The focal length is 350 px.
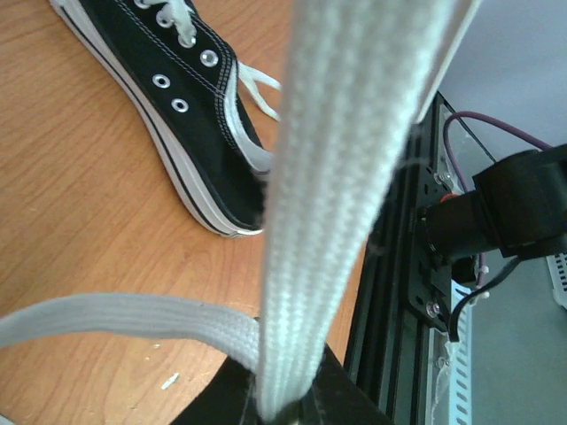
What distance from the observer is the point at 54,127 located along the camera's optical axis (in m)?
0.188

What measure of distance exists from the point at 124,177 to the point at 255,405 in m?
0.173

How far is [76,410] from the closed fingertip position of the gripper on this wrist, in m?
0.120

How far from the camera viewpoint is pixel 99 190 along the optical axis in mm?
191

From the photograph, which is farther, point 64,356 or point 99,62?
point 99,62

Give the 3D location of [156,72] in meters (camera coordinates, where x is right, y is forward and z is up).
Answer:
(-0.073, 0.203, 0.084)

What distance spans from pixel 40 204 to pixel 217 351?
0.122 m

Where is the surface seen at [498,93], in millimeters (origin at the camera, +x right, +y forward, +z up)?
(346, 543, 191)

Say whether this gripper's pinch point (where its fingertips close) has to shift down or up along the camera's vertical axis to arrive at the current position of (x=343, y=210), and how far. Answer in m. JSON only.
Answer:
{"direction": "up", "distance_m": 0.035}

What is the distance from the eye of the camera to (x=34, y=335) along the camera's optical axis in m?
0.148

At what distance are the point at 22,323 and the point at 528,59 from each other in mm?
645

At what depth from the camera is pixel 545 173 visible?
0.265m

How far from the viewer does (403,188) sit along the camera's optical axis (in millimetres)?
394

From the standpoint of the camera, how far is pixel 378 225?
0.345 m

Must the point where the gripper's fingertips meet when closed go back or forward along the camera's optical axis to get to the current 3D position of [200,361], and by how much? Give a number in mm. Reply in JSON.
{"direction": "forward", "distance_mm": 97}

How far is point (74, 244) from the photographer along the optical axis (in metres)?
0.174

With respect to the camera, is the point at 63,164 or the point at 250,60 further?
the point at 250,60

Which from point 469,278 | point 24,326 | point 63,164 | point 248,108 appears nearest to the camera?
point 24,326

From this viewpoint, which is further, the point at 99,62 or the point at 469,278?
the point at 469,278

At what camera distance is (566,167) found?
0.263 meters

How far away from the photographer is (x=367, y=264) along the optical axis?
0.314 metres

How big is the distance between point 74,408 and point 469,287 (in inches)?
15.65

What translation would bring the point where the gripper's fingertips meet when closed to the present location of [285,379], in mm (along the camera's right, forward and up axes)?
(0, -32, 4)

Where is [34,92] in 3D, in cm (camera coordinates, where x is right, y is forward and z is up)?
(-13.4, 18.7, 6.7)

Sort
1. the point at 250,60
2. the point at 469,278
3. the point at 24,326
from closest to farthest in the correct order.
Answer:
the point at 24,326, the point at 250,60, the point at 469,278

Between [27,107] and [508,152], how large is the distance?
697 millimetres
